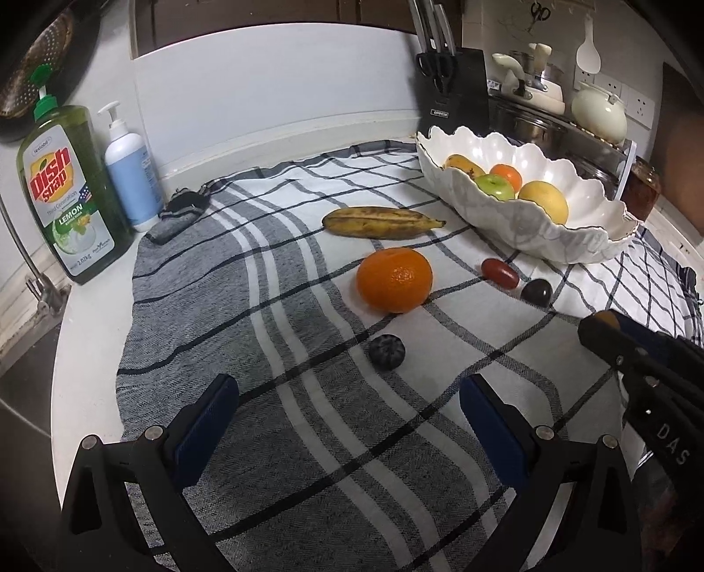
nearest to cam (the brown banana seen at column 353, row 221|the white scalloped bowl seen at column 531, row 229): The white scalloped bowl
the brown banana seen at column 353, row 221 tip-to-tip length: 10.6 cm
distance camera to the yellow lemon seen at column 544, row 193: 20.1 cm
